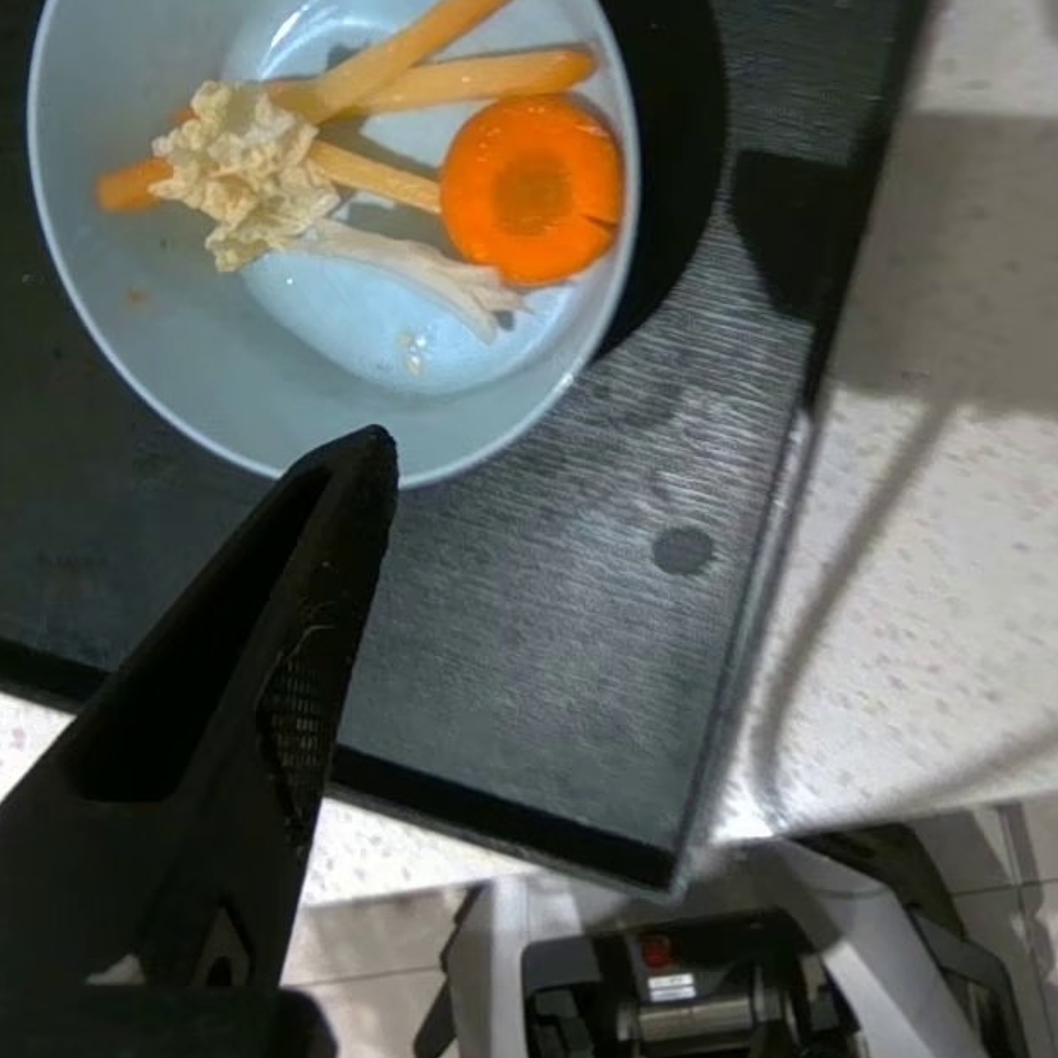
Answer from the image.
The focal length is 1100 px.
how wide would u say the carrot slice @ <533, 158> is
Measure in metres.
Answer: 0.037 m
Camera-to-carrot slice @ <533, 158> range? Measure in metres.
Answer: 0.218 m
